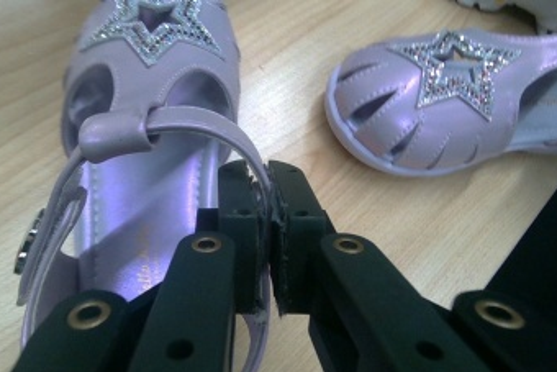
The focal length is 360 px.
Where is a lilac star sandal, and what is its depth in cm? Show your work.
Position in the image: (449, 99)
Edges: (448, 31), (464, 168)
Span in the image = √((464 − 448)² + (168 − 31)²) = 138 px
True span ≈ 6.0 cm
Depth = focal length × true span ÷ span in the image = 360 × 6.0 ÷ 138 = 15.7 cm
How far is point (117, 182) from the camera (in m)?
0.119
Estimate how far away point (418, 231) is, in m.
0.169
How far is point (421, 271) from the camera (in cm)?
16.2
